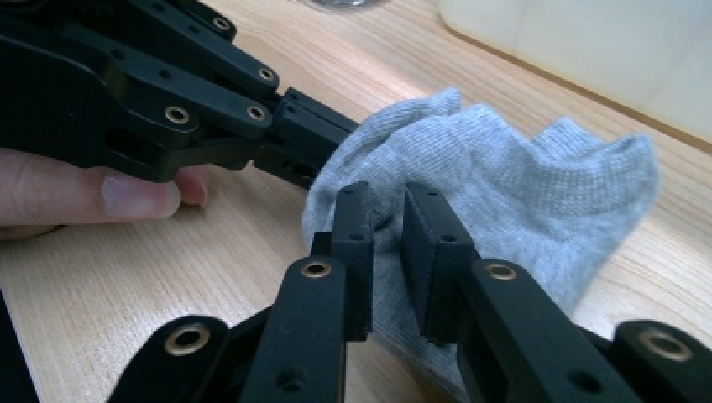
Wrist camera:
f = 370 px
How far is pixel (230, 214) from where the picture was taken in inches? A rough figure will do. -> The estimated depth of pixel (230, 214) from the camera is 5 in.
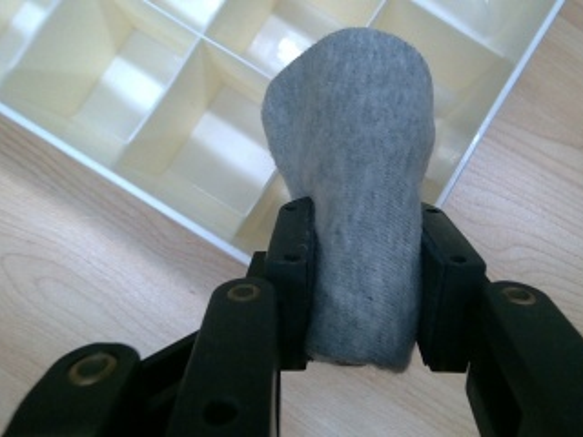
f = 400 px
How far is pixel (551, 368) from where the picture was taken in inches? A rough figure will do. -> The estimated depth of pixel (551, 368) from the camera is 2 in.
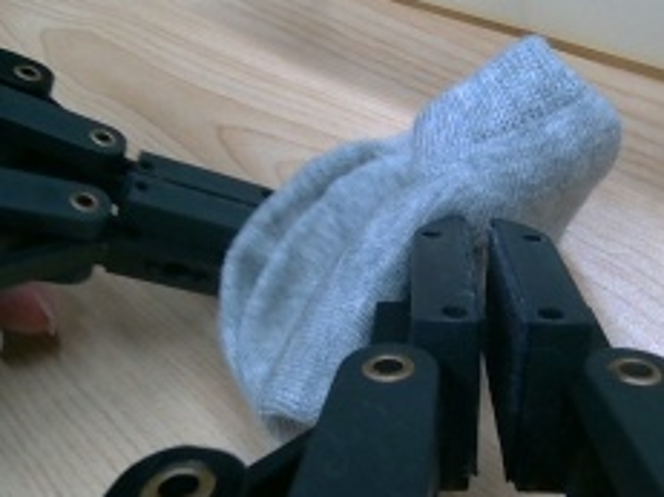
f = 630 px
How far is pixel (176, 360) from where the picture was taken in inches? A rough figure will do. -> The estimated depth of pixel (176, 360) from the camera is 6 in.
